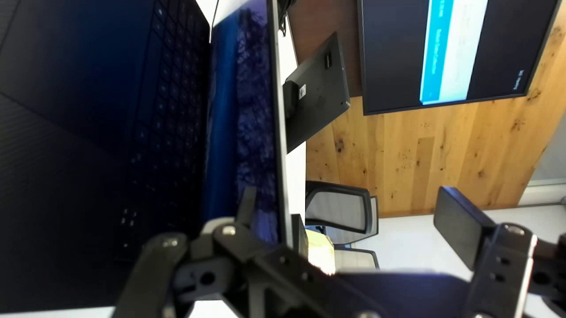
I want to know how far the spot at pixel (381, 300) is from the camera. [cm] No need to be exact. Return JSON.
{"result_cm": 8}
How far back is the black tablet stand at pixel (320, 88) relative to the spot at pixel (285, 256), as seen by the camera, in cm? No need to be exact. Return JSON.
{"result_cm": 57}
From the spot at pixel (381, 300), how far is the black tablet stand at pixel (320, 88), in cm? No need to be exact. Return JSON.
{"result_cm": 61}
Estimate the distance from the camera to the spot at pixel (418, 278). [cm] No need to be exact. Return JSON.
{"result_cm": 9}
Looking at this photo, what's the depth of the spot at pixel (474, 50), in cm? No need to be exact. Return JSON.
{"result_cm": 124}
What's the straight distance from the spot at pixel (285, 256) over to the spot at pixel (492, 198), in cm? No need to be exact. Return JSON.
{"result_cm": 226}
